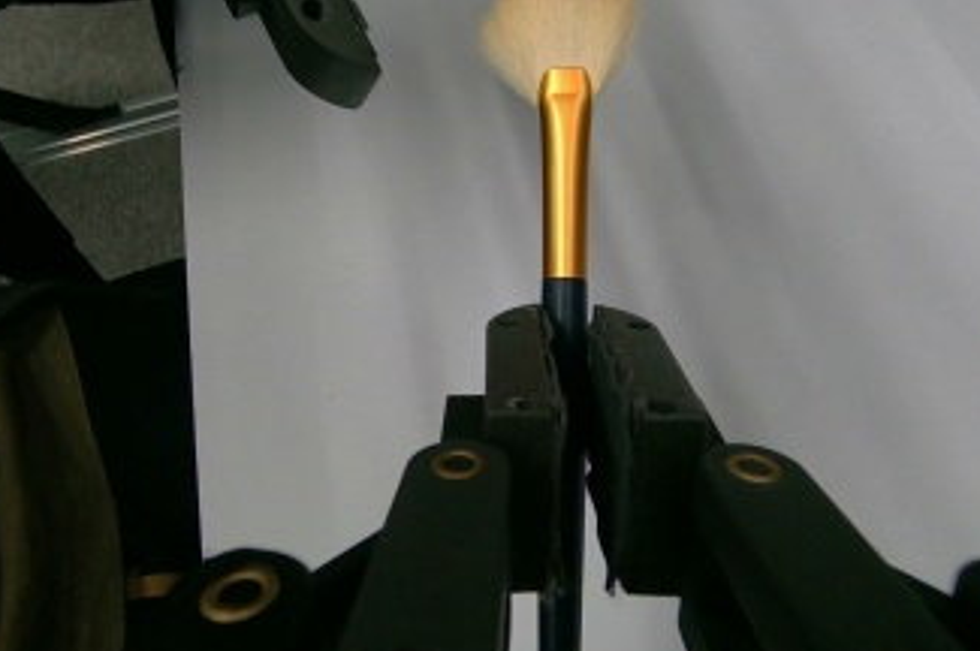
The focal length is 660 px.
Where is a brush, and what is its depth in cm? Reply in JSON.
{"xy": [556, 31], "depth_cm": 8.7}
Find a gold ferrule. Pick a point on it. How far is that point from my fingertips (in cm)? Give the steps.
Where the fingertips would meet: pixel (551, 349), depth ~ 11.2 cm
Gold ferrule: pixel (565, 82), depth ~ 8.6 cm
Ahead = object depth - fingertip depth = 8.6 - 11.2 = -2.6 cm
Right of the fingertips ~ 0.0 cm
Down from the fingertips ~ -3.6 cm
Straight-line distance = sqrt(ahead**2 + right**2 + down**2) = sqrt((-2.6)**2 + 0.0**2 + (-3.6)**2) = 4.4 cm
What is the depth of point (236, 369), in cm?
21.7
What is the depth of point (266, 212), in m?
0.24
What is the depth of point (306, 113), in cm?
26.2
